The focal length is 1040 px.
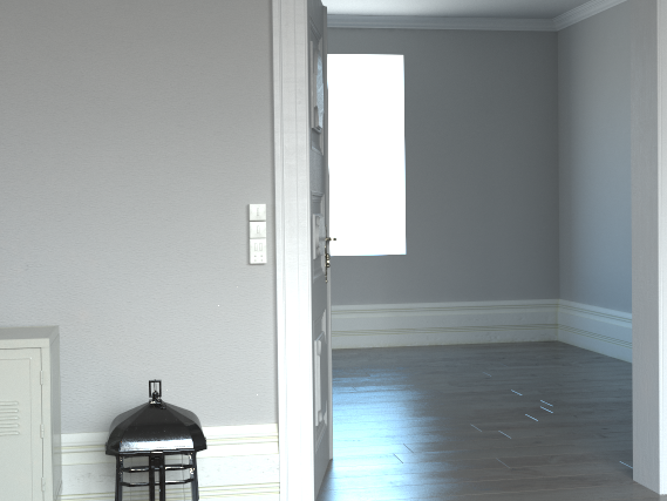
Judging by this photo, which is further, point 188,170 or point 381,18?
point 381,18

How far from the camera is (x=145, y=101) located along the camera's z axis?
3.72 meters

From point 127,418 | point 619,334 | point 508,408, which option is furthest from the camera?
point 619,334

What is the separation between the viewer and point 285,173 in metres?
3.80

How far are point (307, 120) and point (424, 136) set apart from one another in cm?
501

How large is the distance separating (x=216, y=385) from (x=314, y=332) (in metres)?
0.59

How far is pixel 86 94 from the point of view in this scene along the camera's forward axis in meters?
3.68

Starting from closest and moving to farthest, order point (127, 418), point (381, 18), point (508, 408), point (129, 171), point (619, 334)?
point (127, 418) < point (129, 171) < point (508, 408) < point (619, 334) < point (381, 18)

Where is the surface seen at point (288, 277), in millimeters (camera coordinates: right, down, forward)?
(-164, 99, 3817)

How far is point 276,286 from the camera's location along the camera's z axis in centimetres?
381

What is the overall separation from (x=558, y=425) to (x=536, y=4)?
394 centimetres

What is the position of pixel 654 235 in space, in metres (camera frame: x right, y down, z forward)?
(1.27, -0.06, 4.11)

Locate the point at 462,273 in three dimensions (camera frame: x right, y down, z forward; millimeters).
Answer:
(1093, 198, 8828)

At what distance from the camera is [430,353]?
27.0 feet

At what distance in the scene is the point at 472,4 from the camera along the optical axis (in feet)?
26.6

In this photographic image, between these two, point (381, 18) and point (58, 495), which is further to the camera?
point (381, 18)

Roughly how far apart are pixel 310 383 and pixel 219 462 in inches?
17.2

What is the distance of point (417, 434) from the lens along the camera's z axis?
527cm

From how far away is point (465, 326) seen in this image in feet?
28.9

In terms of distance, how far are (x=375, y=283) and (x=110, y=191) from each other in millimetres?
5135

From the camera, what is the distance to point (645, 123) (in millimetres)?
4171

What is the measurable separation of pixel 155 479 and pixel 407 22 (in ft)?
19.9

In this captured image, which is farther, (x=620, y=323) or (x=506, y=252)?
(x=506, y=252)
